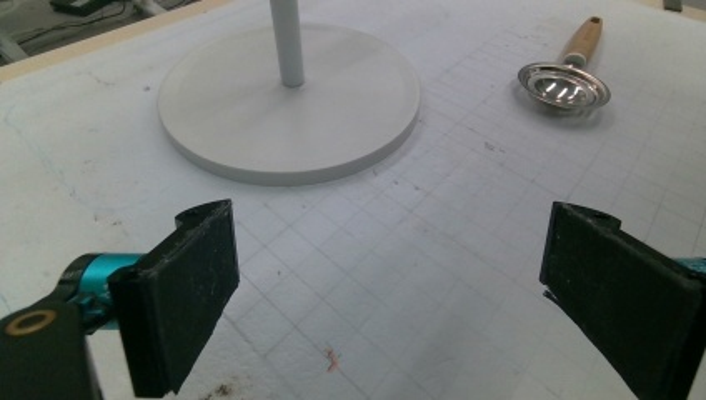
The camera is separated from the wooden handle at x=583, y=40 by 34.8cm.
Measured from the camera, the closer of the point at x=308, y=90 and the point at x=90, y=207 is the point at x=90, y=207.
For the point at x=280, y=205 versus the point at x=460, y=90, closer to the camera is the point at x=280, y=205.
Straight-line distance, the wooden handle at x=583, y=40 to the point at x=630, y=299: 37.1cm.
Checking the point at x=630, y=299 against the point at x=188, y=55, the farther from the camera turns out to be the point at x=188, y=55.
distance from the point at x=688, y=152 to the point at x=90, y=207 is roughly 42.4cm
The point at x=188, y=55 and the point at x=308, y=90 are 12.0cm apart.
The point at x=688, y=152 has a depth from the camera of 27.3cm.
